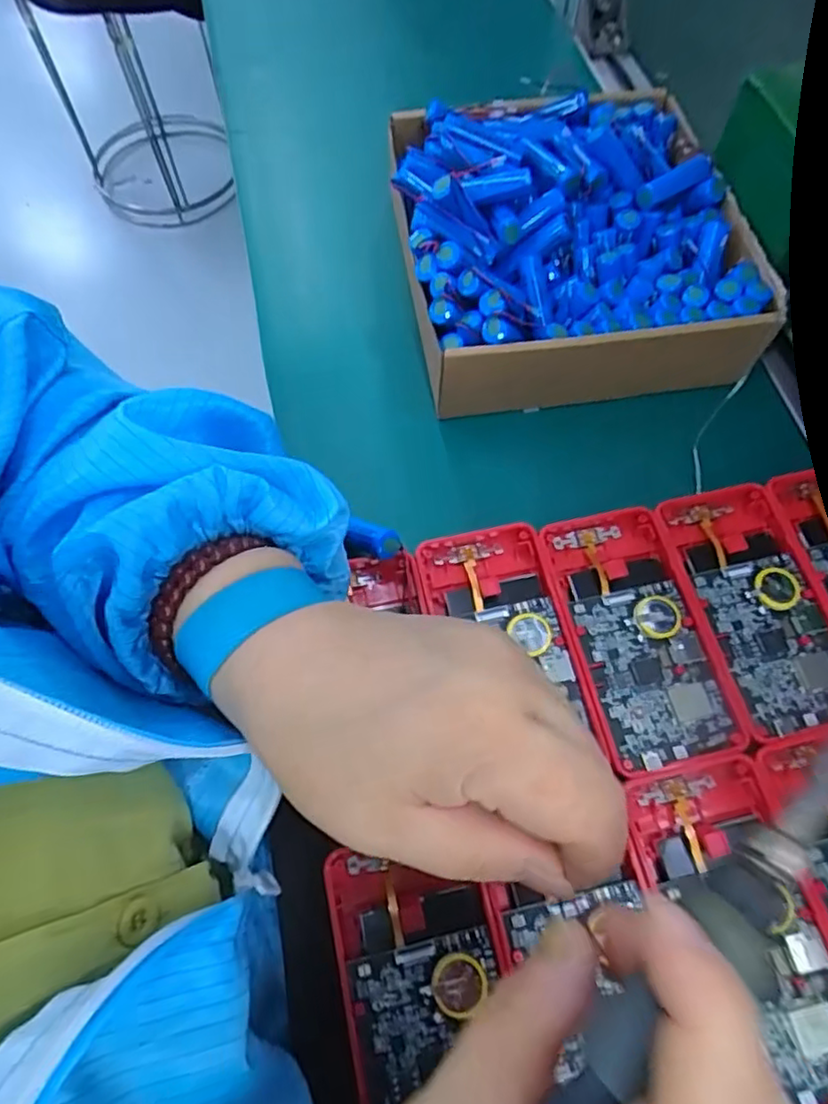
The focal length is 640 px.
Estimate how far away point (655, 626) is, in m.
0.298
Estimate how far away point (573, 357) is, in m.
0.351
